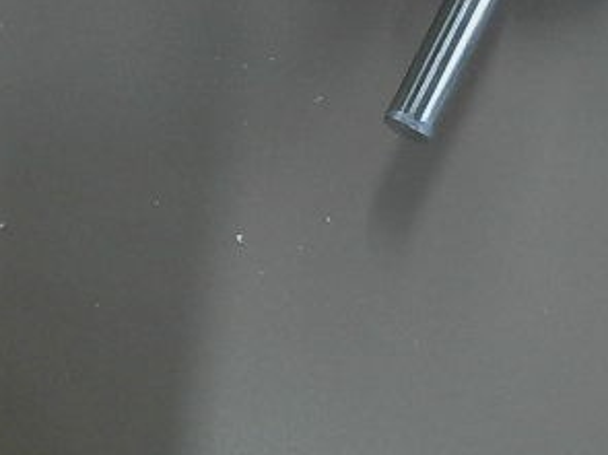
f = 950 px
[request] From this vantage point, how far off is the point at <15, 365>? Roughly is fine. Write numbers in words.
[reply] three hundred ninety-four millimetres
[request] Camera-to-point at <388, 178> range? Roughly is fine. Write numbers in words.
[reply] three hundred ninety millimetres
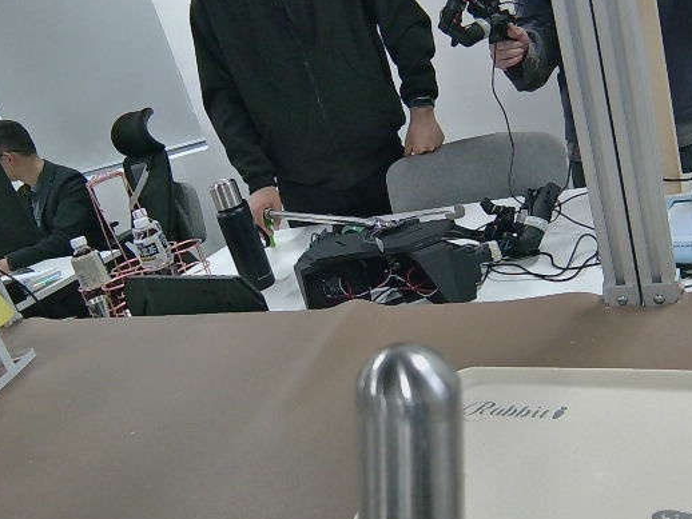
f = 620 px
[request] From this vantage point, how far off is the point at <74, 259>? Roughly is fine. Write numbers in words.
[reply] one thousand two hundred seventy-five millimetres
[request] Camera-to-masher at pixel <410, 443> range? Roughly is fine. Write numbers in words.
[reply] one hundred seven millimetres
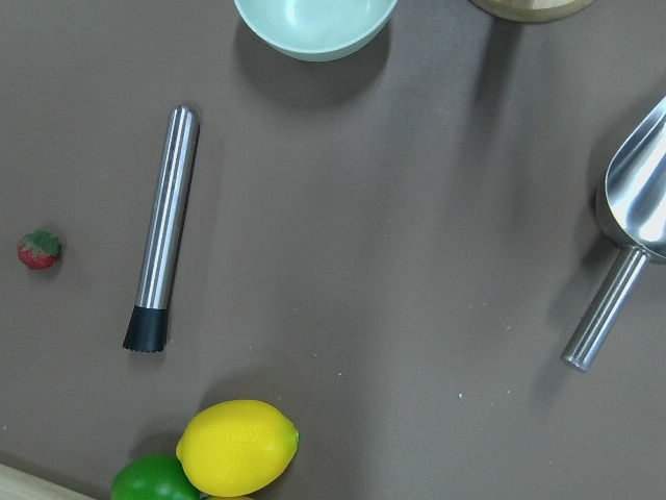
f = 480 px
[request] From this vantage point, how far off is the point at <300, 215>? Roughly is fine. Write numbers in words.
[reply] four hundred five millimetres
[request] Camera-to-strawberry at pixel <39, 251> range? Roughly is fine. Write numbers in words.
[reply] three hundred ninety-nine millimetres
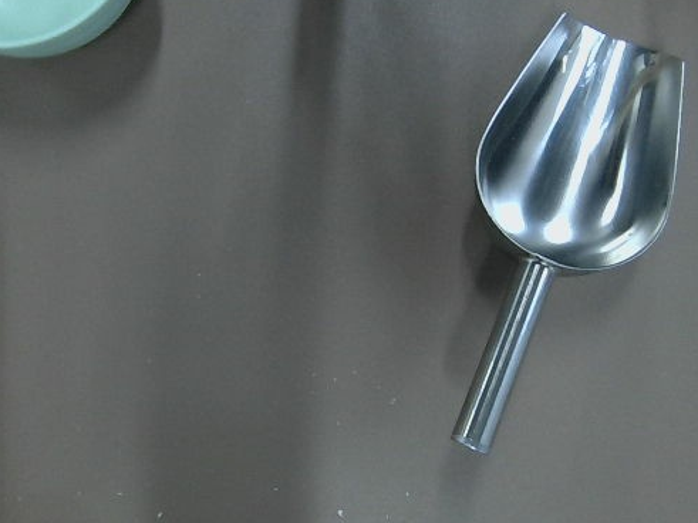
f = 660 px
[request] From this vantage point, how far off is the point at <555, 49>? Roughly is fine. Write numbers in words.
[reply] three hundred forty-six millimetres
[request] Camera-to-steel scoop at pixel <563, 191> range? Roughly is fine. Write numbers in words.
[reply] three hundred thirty-nine millimetres
